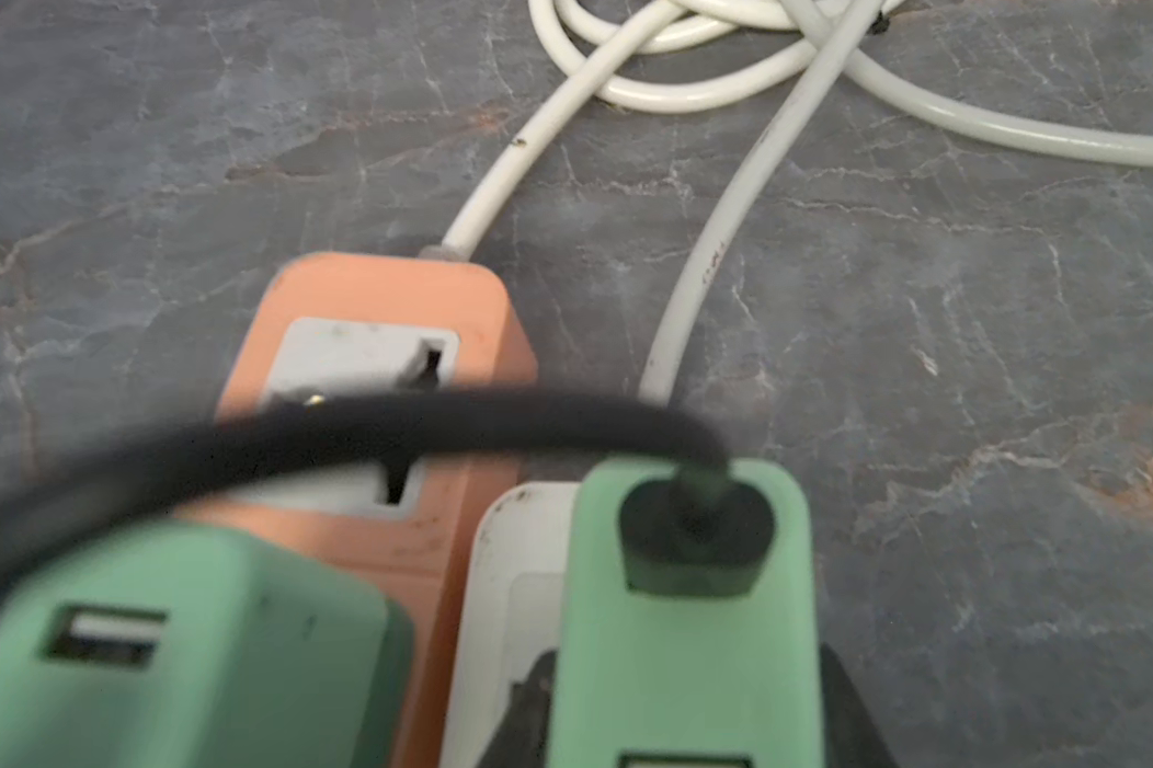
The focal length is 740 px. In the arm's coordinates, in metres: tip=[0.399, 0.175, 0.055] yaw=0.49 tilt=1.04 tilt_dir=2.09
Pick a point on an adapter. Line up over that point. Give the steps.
Adapter: at (682, 735)
Spot straight below the gripper: (679, 701)
Error right in the image ≈ 0.002 m
Error up in the image ≈ -0.005 m
Image right, in the arm's axes = (cos(yaw), sin(yaw)) = (cos(0.49), sin(0.49)) = (0.882, 0.471)
Image up, in the arm's axes = (-sin(yaw), cos(yaw)) = (-0.471, 0.882)
Move = error right × image right + error up × image up = 0.002 × (0.882, 0.471) + (-0.005) × (-0.471, 0.882) = (0.004, -0.003) m
Target = tip + move = (0.399, 0.175) + (0.004, -0.003) = (0.403, 0.172) m
Distance to move = √(0.004² + (-0.003)²) = 0.005 m
Lined up already (within 0.02 m)? 0.005 < 0.02, so yes
